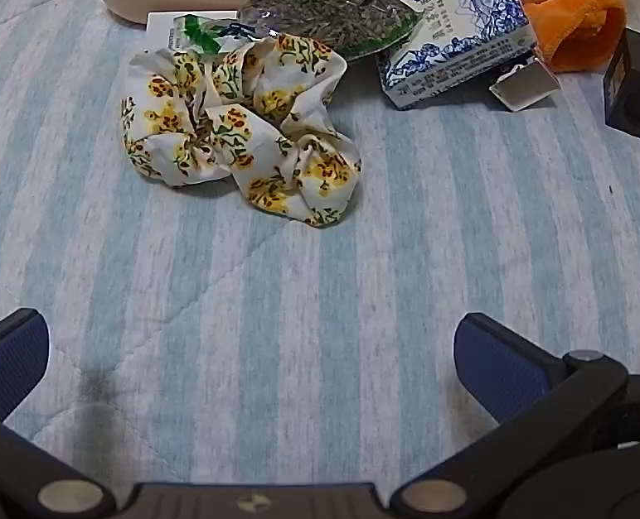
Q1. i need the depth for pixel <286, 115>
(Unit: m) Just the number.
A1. 0.199

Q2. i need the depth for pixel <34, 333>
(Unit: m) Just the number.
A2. 0.133

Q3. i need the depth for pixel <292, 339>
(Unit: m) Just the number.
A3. 0.191

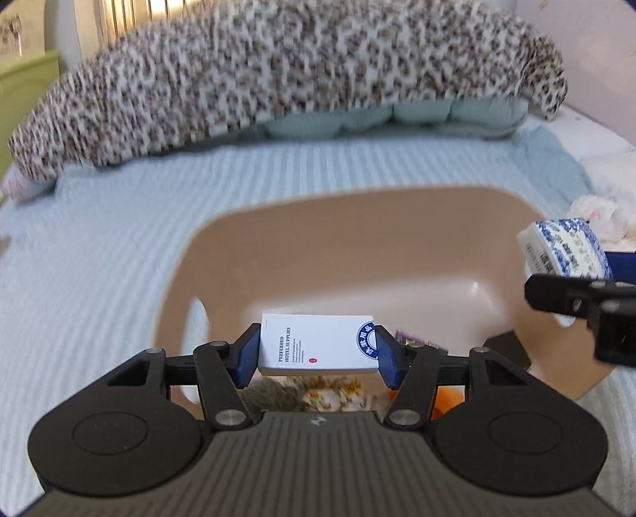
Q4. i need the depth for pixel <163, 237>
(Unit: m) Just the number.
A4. 0.381

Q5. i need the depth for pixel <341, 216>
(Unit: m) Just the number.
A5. 0.246

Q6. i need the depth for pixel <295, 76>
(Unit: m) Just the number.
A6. 0.493

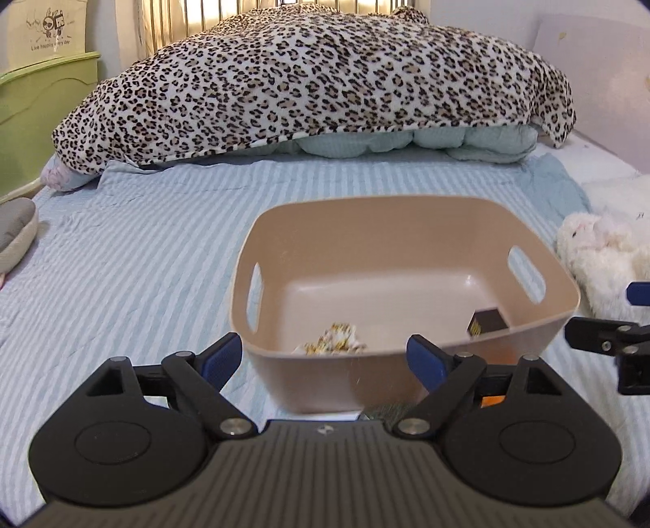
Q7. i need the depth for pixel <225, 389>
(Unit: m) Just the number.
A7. 0.271

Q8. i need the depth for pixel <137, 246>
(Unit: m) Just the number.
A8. 0.447

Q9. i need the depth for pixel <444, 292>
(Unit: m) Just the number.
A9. 0.370

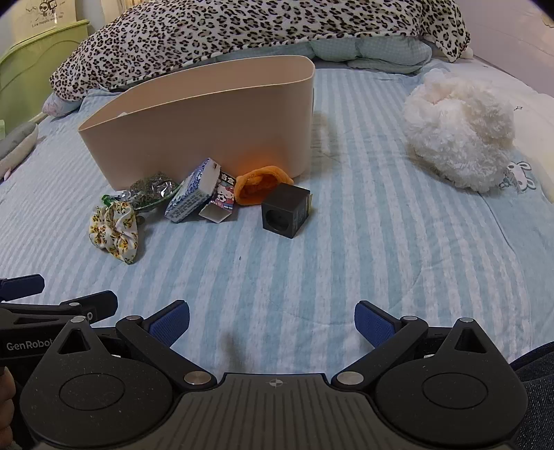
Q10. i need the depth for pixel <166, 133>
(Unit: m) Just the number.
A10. 0.226

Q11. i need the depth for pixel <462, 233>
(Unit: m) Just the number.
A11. 0.221

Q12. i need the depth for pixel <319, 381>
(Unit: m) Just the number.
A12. 0.057

